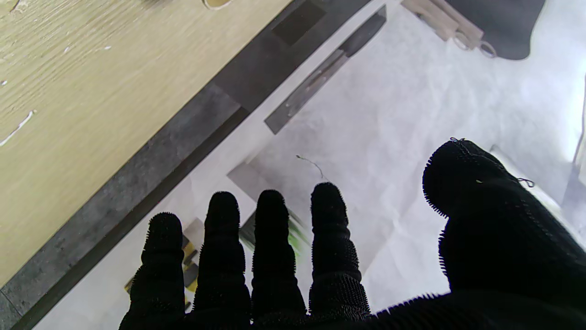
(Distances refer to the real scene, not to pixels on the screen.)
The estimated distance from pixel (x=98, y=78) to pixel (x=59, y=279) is 12.7 inches.
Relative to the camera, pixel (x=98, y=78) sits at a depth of 8.8 inches.
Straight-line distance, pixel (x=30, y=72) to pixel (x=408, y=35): 25.4 inches.
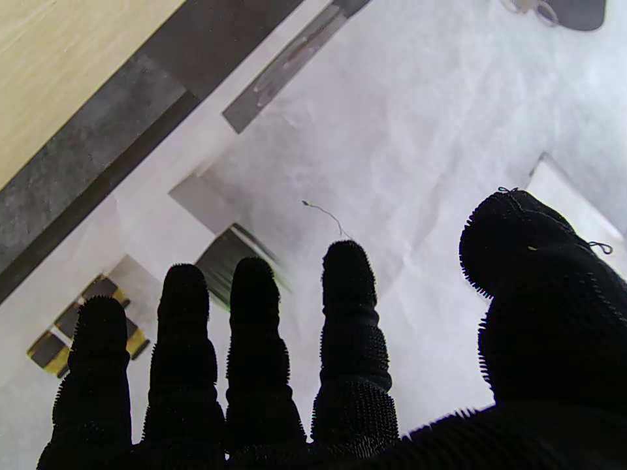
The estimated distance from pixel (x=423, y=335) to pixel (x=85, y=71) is 19.7 inches.
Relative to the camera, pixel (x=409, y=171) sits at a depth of 20.0 inches.
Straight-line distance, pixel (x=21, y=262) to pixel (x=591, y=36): 37.0 inches.
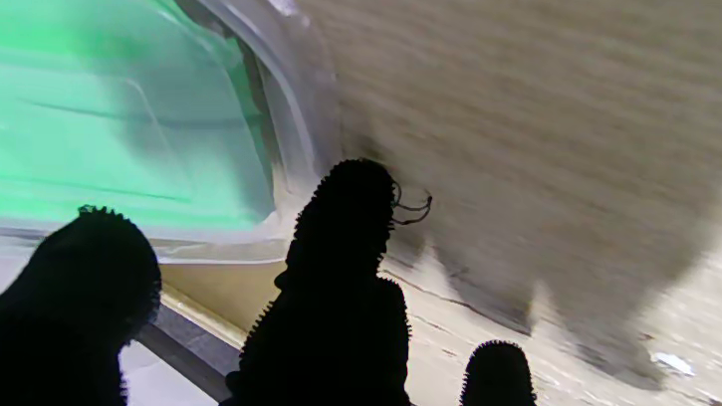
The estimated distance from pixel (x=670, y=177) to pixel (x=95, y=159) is 4.8 inches.
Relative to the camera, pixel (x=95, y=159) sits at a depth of 5.2 inches.
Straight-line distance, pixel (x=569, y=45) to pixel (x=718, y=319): 2.4 inches.
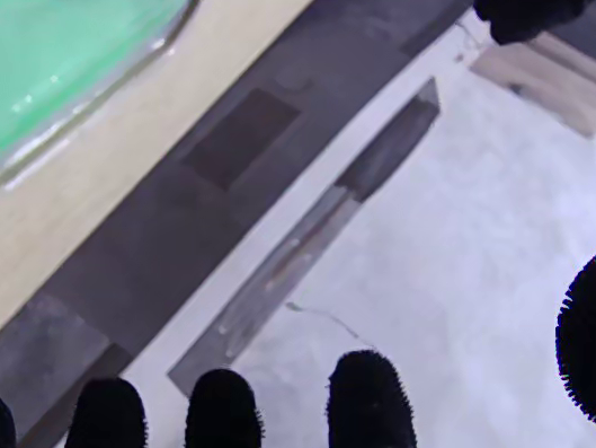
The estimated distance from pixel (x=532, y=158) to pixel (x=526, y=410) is 10.0 inches.
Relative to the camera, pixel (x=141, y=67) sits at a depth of 11.1 inches.
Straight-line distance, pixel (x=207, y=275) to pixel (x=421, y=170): 9.0 inches.
